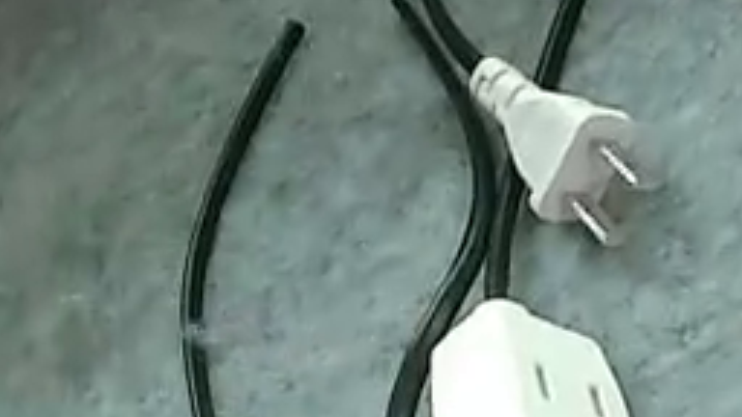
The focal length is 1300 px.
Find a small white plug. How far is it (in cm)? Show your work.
Location: (572, 143)
Opposite edges: (531, 204), (576, 97)
Size in the image = √((576 − 531)² + (204 − 97)²) = 116 px
True size ≈ 2.2 cm
Distance = focal length × true size / size in the image = 1300 × 2.2 / 116 = 24.7 cm
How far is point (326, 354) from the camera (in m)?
0.27
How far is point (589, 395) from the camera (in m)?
0.22
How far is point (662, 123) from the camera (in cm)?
26.1
